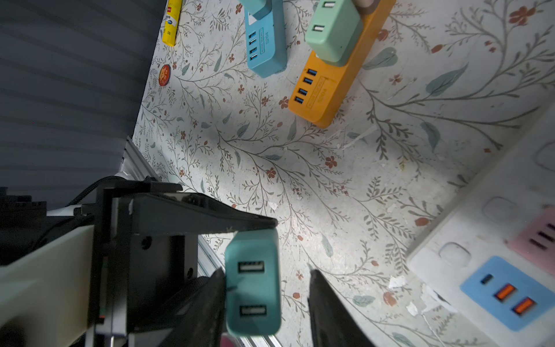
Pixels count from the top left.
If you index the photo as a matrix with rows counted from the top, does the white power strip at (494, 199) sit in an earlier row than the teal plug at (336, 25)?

No.

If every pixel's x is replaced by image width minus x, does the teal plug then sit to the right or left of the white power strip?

Right.

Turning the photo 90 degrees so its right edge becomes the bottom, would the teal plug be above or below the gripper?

Below.

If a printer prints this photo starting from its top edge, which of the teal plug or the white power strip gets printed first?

The teal plug.

